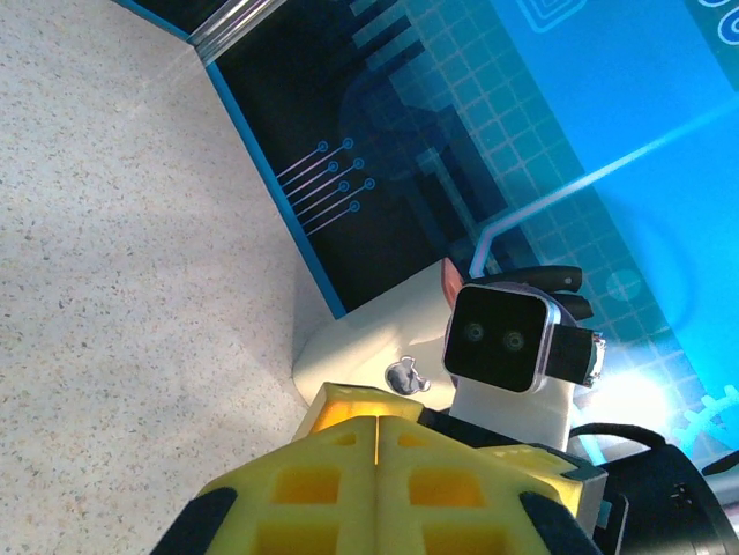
What distance is the spot at (389, 53) from the camera at? Answer in a sentence. The depth is 69.0 centimeters.
Find out if the spot at (164, 26) is farther than 30 centimeters from the camera
Return a boolean. true
nearer the camera? the spot at (295, 102) or the spot at (111, 228)
Tell me briefly. The spot at (111, 228), by the look of it.
Estimate the distance between the camera and the spot at (224, 278). Tell me briefly. Roughly 49.7 centimeters from the viewpoint.
Find the real distance, not the image one, between the spot at (111, 228) and the spot at (602, 94). Tell me briefly. Estimated: 61.8 centimeters.
